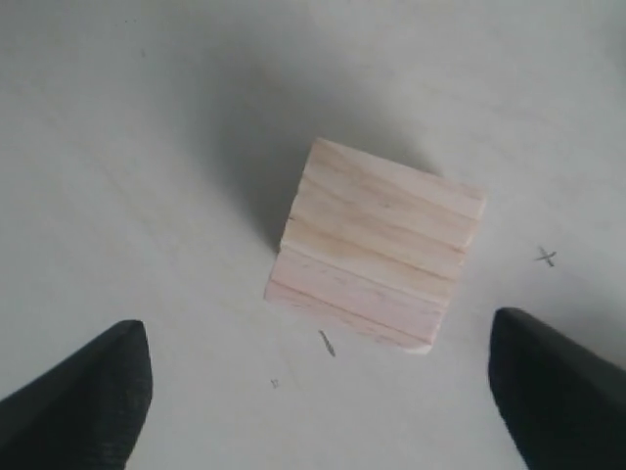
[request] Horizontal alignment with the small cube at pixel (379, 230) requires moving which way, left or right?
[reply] Right
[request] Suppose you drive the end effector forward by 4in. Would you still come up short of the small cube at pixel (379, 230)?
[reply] No
